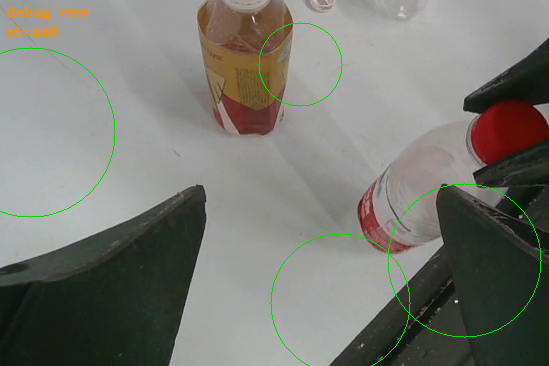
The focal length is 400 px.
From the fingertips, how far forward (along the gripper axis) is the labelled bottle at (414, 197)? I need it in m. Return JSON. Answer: {"answer_m": 0.047}
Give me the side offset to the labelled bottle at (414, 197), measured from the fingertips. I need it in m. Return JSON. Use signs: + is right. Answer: {"right_m": 0.055}
